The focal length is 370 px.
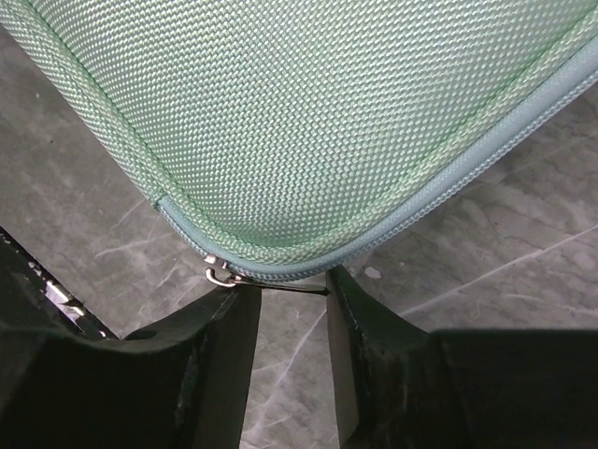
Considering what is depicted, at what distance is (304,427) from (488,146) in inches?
7.25

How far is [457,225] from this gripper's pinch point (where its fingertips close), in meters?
0.086

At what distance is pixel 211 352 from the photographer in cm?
7.4

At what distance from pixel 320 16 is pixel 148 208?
151 millimetres

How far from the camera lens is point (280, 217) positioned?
101mm

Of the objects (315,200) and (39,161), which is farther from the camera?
(39,161)

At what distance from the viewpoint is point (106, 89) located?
10.9 centimetres

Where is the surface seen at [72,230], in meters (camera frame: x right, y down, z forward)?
(-0.139, 0.005, 0.217)

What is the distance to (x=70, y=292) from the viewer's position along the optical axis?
0.222 metres

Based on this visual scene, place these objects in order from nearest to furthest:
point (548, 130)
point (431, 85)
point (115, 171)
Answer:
point (431, 85) < point (548, 130) < point (115, 171)

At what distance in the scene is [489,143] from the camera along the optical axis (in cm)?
8.7

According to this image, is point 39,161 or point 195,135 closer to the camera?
point 195,135

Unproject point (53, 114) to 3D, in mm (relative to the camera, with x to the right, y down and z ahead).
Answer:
(-146, -62, 210)

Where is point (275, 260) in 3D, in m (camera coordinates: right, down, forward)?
(-0.008, 0.010, 0.100)

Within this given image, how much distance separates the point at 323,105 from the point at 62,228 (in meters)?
0.196

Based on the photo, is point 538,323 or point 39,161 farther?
point 39,161

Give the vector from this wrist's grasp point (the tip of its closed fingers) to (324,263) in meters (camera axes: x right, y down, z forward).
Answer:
(0.010, -0.008, -0.050)

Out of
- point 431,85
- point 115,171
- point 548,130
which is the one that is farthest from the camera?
point 115,171

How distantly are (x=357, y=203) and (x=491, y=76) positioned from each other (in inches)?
1.72

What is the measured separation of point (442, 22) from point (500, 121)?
0.091 feet

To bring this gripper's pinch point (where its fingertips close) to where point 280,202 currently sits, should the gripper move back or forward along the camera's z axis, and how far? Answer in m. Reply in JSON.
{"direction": "back", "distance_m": 0.049}

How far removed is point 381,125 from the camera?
94 millimetres

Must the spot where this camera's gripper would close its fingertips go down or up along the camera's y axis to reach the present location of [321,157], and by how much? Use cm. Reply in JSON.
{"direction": "up", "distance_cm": 3.6}

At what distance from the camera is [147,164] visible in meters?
0.107

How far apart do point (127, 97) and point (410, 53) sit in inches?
3.18

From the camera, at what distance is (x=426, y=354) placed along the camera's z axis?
35 millimetres

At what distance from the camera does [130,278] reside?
8.42 inches
